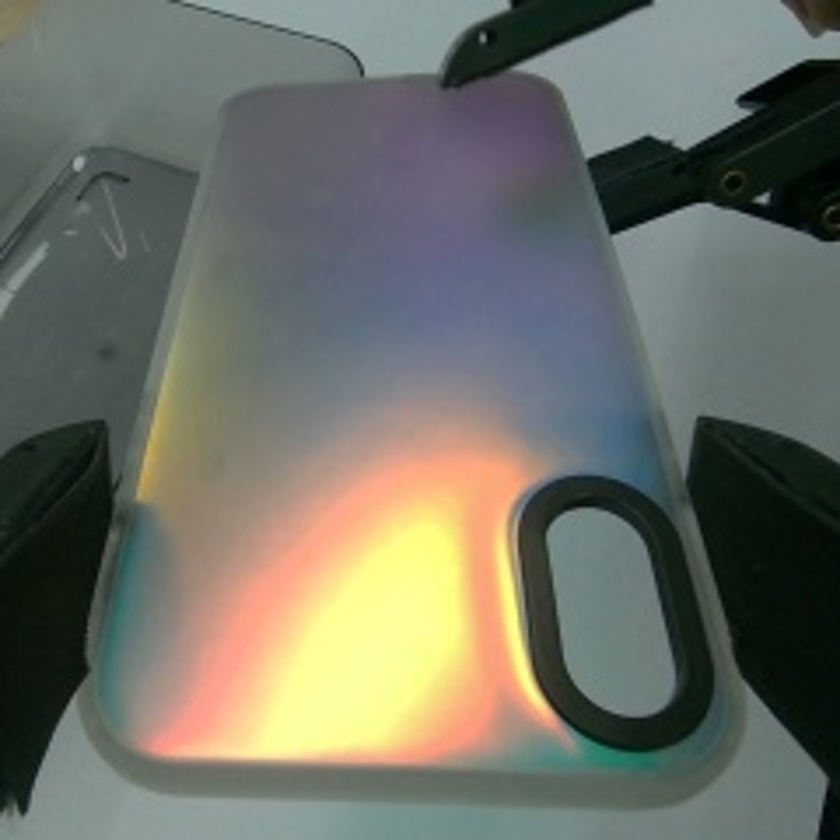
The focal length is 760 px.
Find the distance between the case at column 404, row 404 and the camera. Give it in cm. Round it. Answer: 9 centimeters
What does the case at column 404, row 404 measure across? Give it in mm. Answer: 63 millimeters
